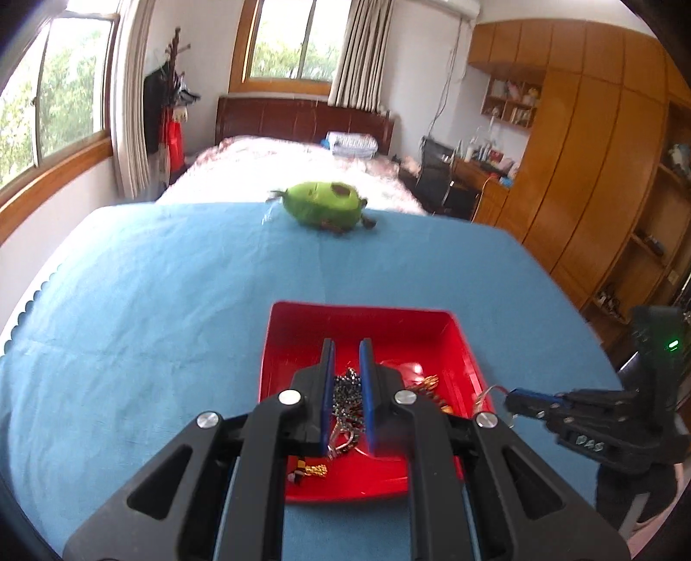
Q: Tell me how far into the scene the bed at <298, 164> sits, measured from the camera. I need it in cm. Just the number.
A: 193.0
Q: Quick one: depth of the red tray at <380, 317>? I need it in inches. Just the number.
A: 14.1
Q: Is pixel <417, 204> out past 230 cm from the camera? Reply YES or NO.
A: NO
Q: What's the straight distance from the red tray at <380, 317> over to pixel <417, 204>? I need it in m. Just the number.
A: 1.614
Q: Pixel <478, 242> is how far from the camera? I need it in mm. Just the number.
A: 721
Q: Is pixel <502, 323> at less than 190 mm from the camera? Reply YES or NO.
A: NO
